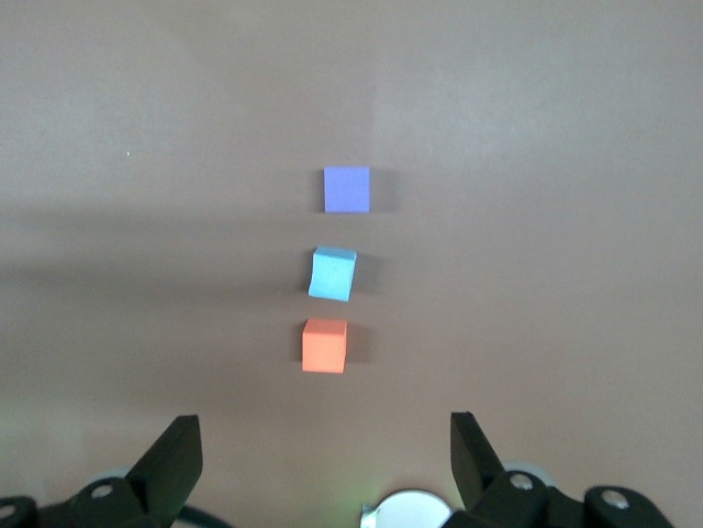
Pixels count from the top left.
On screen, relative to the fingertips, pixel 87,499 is lower.
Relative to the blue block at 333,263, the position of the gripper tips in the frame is lower.
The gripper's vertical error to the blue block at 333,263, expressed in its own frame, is 1.1 centimeters up.
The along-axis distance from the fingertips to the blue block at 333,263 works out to 44.8 centimeters.
